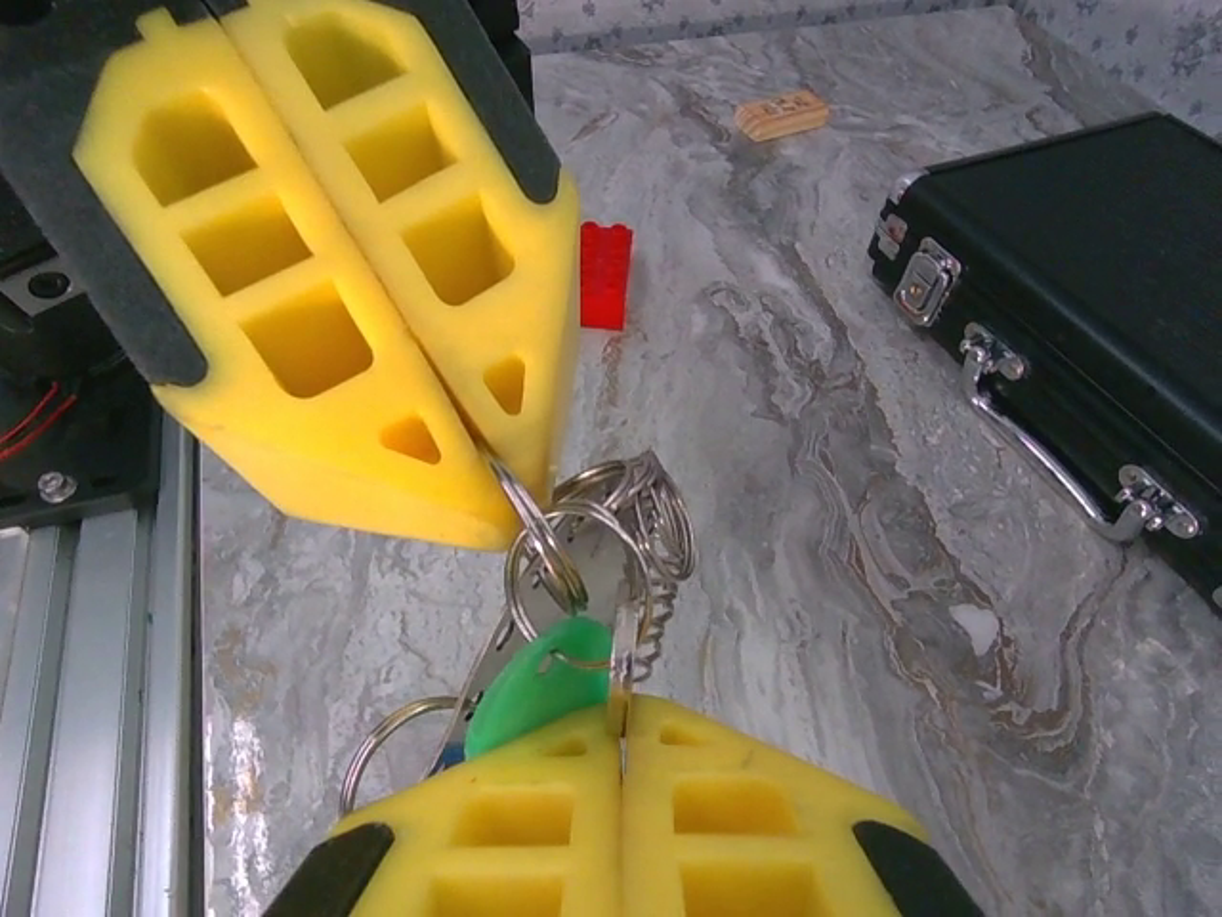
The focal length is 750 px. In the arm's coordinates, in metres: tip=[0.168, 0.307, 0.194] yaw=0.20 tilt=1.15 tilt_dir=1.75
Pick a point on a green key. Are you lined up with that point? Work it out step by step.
Green key: pixel (537, 688)
Going straight down, the gripper lands at: (622, 741)
Error right in the picture ≈ -0.011 m
Error up in the picture ≈ 0.001 m
Picture right, in the arm's axes = (cos(yaw), sin(yaw)) = (cos(0.20), sin(0.20)) = (0.980, 0.199)
Picture up, in the arm's axes = (-sin(yaw), cos(yaw)) = (-0.199, 0.980)
Move = error right · picture right + error up · picture up = -0.011 · (0.980, 0.199) + 0.001 · (-0.199, 0.980) = (-0.011, -0.001) m
New position = tip + move = (0.168, 0.307) + (-0.011, -0.001) = (0.157, 0.306) m
Distance to move = √((-0.011)² + (-0.001)²) = 0.011 m
Lined up (within 0.02 m)? 0.011 < 0.02, so yes
